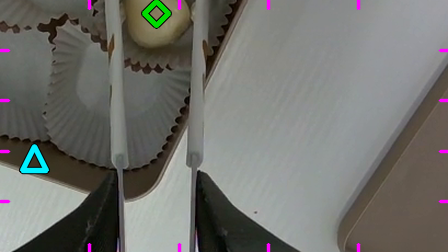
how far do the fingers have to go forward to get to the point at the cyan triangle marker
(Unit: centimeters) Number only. 4.0
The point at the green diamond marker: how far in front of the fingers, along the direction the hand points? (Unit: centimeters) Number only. 8.5
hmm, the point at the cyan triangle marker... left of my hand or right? left
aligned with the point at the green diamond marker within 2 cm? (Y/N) Y.
